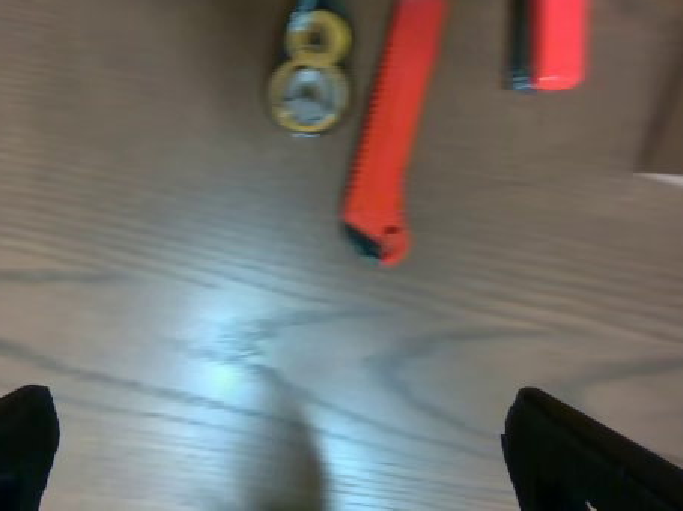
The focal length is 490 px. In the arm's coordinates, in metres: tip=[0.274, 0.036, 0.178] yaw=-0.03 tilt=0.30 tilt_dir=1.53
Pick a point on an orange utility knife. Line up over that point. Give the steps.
Orange utility knife: at (373, 215)
Spot straight below the gripper: (272, 250)
Gap right in the picture: about 0.054 m
Gap up in the picture: about 0.022 m
Picture right, in the arm's axes = (cos(yaw), sin(yaw)) = (cos(-0.03), sin(-0.03)) = (1.000, -0.030)
Picture up, in the arm's axes = (-sin(yaw), cos(yaw)) = (0.030, 1.000)
Move = gap right * picture right + gap up * picture up = 0.054 * (1.000, -0.030) + 0.022 * (0.030, 1.000) = (0.055, 0.020) m
Goal = tip + move = (0.274, 0.036) + (0.055, 0.020) = (0.329, 0.056) m
Distance to move = sqrt(0.055^2 + 0.020^2) = 0.059 m
Already lined up (within 0.02 m)? 0.059 >= 0.02, so no
